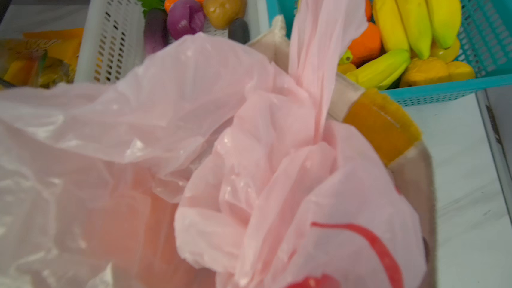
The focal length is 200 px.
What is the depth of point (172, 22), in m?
0.353
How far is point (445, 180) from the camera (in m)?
0.323
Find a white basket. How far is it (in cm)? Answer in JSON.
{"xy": [113, 41], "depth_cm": 32.2}
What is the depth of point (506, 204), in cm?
31.4
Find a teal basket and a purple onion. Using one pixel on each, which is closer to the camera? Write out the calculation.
Teal basket: pixel (504, 50), depth ≈ 29.5 cm
Purple onion: pixel (187, 16), depth ≈ 34.9 cm
Compare the depths: 29.5 < 34.9
Closer to the camera: teal basket
